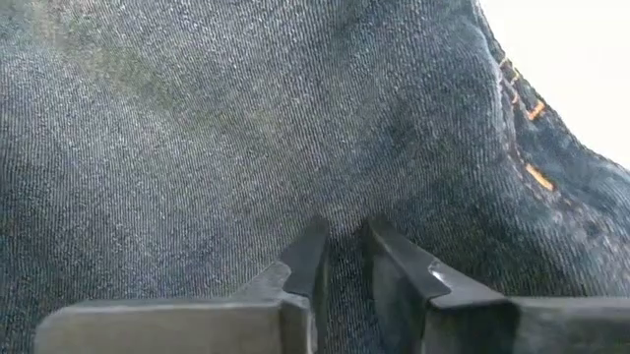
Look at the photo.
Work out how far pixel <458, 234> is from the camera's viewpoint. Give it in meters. Around 0.103 m.
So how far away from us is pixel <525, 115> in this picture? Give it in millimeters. Estimated at 104 mm.
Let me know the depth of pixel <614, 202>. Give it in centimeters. 9.7 cm from the camera.
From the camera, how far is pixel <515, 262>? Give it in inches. 3.8 in from the camera.
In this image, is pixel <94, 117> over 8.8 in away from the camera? no
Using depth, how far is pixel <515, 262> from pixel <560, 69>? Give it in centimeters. They're about 6.2 cm apart.
